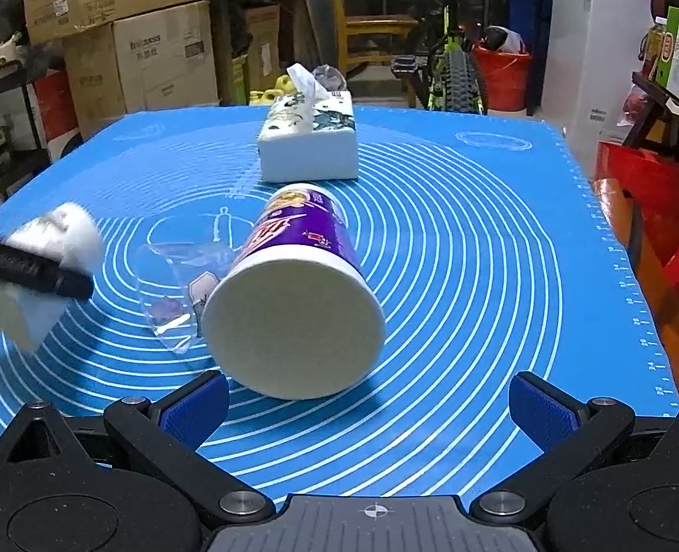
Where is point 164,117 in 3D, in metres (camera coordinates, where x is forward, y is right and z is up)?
(0.628, -0.280, 0.248)

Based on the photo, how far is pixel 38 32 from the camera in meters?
0.805

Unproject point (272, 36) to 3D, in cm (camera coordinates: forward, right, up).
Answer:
(159.5, -28.9, 97.1)

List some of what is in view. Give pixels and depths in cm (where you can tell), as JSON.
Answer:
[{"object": "clear plastic cup", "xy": [174, 289]}, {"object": "purple cup", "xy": [294, 296], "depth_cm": 18.3}]

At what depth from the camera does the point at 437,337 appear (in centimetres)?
24.6

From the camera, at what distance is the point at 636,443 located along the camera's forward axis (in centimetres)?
7.3

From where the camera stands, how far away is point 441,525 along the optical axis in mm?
52

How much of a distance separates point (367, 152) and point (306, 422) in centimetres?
32.5

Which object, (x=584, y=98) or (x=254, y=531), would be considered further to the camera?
(x=584, y=98)

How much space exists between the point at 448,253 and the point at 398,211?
0.220 ft

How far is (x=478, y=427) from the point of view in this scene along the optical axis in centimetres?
19.6

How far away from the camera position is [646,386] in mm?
199

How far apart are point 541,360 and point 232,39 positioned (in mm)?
1437

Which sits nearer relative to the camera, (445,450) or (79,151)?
(445,450)

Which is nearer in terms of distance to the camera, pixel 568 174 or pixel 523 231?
pixel 523 231

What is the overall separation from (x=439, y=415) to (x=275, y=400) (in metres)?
0.082

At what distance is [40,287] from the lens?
181mm

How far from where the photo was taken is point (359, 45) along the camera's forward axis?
82.68 inches
